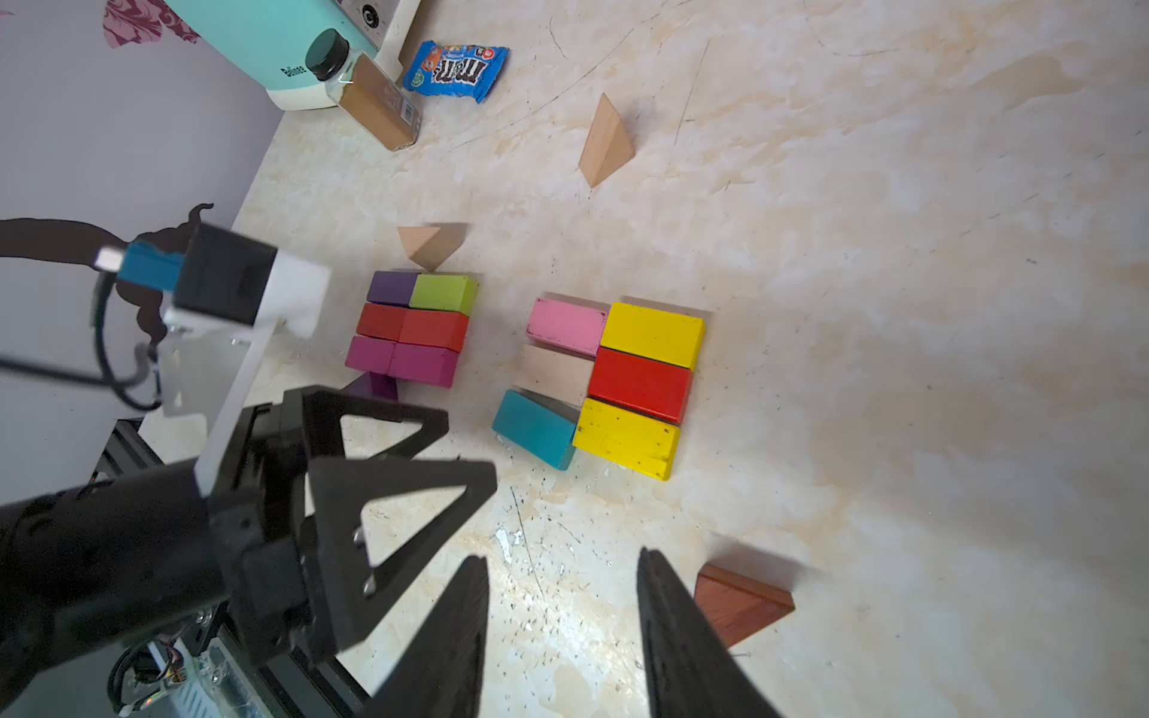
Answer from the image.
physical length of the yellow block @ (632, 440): 6 centimetres.
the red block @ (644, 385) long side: 6 centimetres.
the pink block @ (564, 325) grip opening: 3 centimetres.
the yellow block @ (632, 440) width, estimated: 3 centimetres.
